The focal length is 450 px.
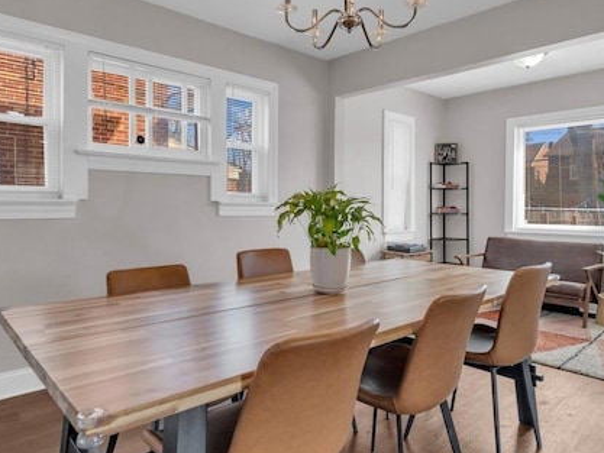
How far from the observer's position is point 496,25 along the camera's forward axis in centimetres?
325

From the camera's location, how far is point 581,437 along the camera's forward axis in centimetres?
232

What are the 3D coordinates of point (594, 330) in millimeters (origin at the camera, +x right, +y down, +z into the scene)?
(2692, 954, 4228)

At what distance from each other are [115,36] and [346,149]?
100 inches

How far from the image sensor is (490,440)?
2294mm

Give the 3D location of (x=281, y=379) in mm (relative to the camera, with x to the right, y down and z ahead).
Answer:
(-47, 345, 1022)

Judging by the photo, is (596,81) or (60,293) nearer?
(60,293)

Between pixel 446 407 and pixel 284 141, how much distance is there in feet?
9.43

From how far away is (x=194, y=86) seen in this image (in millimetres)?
3528

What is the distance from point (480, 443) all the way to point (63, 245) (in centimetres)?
267

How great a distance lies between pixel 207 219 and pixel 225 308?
77.2 inches

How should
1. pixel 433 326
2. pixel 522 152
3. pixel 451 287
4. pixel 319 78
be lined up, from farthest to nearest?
pixel 522 152 > pixel 319 78 > pixel 451 287 > pixel 433 326

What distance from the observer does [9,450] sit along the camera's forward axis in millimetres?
2133

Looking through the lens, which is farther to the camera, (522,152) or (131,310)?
(522,152)

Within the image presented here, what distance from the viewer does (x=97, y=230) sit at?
3.00 meters

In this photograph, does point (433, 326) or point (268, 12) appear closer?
point (433, 326)

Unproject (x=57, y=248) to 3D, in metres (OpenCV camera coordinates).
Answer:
(-1.58, 0.14, 2.84)

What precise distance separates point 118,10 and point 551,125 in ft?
15.7

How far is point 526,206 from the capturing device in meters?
5.59

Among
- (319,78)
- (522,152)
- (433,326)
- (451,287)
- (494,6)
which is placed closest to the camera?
(433,326)

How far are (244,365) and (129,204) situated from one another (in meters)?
2.34

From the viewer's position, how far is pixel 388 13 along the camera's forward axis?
133 inches

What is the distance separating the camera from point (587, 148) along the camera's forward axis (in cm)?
511
